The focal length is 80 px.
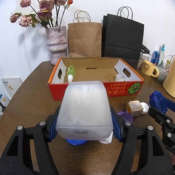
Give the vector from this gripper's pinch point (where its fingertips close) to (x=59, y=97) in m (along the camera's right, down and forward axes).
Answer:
(-0.084, 0.000, 0.116)

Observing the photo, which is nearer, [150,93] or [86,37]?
[150,93]

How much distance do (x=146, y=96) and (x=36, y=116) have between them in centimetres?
40.8

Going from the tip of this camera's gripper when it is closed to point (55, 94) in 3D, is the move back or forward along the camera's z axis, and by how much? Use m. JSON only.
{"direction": "forward", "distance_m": 0.106}

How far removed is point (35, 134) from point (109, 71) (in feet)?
1.39

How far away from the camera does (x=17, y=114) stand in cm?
19.2

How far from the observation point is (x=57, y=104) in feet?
0.81

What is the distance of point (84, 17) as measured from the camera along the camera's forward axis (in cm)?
38.4

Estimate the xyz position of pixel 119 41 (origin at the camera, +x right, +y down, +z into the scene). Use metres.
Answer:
(0.186, -0.261, 0.392)

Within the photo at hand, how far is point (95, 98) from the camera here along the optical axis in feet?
0.34

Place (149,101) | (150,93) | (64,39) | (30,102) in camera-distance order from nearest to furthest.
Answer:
(149,101) → (30,102) → (150,93) → (64,39)

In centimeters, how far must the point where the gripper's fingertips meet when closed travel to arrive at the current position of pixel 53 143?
12.7

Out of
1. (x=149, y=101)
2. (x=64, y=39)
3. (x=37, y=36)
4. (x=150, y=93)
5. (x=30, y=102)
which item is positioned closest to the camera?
(x=149, y=101)

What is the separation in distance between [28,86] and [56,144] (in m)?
0.28

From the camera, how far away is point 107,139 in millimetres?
146

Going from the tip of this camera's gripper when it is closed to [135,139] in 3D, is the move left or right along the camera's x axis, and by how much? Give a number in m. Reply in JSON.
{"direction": "right", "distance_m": 0.044}

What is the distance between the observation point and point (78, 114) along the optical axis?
3.33 inches

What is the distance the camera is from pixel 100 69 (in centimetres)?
44.3

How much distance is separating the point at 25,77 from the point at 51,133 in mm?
812

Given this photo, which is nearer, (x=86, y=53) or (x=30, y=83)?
(x=30, y=83)

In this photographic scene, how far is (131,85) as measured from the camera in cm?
25.3

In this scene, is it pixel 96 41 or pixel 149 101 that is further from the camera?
pixel 96 41

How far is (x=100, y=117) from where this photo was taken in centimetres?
8.2

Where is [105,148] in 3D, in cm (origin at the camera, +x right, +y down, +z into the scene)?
(4.2, 14.0, 14.9)

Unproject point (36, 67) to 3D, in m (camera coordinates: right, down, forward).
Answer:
(-0.327, -0.127, 0.453)

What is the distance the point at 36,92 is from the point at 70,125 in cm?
27.7

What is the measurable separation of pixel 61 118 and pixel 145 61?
24.07 inches
